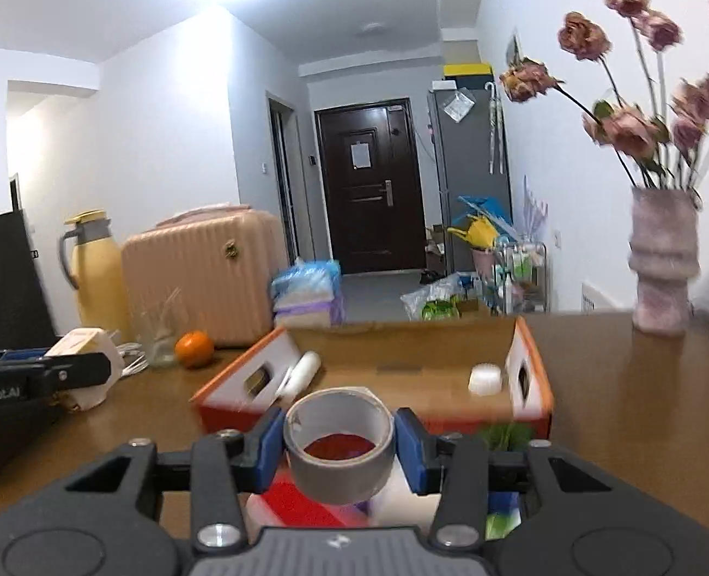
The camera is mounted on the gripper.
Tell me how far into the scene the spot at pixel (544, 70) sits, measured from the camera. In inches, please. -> 17.3 in.
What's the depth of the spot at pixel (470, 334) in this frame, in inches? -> 19.9 in.
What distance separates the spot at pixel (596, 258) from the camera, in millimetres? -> 1339 mm.
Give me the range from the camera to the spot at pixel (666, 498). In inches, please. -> 8.9 in.
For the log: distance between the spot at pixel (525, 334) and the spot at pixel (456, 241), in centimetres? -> 283.1 cm.
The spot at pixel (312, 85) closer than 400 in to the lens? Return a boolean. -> True
